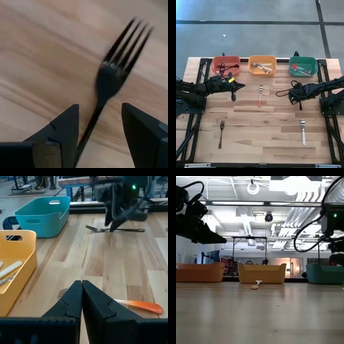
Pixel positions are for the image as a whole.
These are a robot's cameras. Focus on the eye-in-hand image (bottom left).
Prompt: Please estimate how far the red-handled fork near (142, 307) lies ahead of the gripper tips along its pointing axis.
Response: Estimated 10.3 centimetres.

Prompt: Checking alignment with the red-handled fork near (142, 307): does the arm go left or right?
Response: My answer: right.

